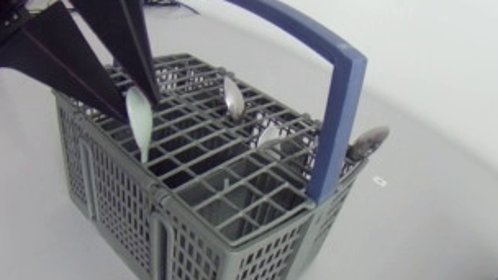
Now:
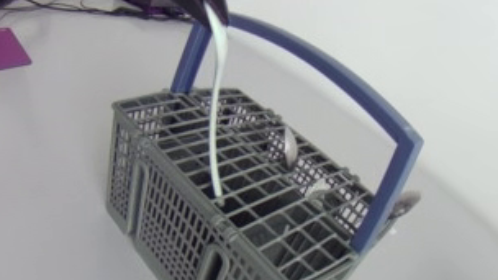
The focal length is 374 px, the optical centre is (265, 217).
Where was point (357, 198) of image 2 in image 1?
[316, 142]
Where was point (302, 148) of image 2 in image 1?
[256, 100]
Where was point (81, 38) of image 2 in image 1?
hidden
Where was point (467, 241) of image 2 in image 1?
[468, 185]
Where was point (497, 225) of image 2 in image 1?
out of view
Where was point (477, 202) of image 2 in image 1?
[475, 143]
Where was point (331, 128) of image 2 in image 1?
[310, 86]
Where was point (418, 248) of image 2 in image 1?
[413, 196]
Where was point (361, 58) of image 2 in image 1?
[332, 11]
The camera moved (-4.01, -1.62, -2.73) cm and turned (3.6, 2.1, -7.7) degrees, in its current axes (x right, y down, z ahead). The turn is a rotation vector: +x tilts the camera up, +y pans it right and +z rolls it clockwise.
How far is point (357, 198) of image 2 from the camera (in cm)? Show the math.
Match in image 1: (316, 142)
Lens distortion: small
Without the rotation = (316, 142) rotated by (-3.6, -2.1, 7.7) degrees = (310, 173)
Parallax in x = 310 - 357 = -47 px
Pixels from centre = 310 - 265 = 45 px
Depth = (focal length * move right - pixels from centre * move ahead) / parallax = (374 * (-4.01) - 45 * (-2.73)) / (-47) = (-1499.74 - (-122.85)) / (-47) = -1376.89 / (-47) = 29.3 cm
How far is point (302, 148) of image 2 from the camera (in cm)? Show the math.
Match in image 1: (256, 100)
Lens distortion: small
Without the rotation = (256, 100) rotated by (-3.6, -2.1, 7.7) degrees = (257, 124)
Parallax in x = 257 - 302 = -45 px
Pixels from centre = 257 - 265 = -8 px
Depth = (focal length * move right - pixels from centre * move ahead) / parallax = (374 * (-4.01) - (-8) * (-2.73)) / (-45) = (-1499.74 - 21.84) / (-45) = -1521.58 / (-45) = 33.8 cm
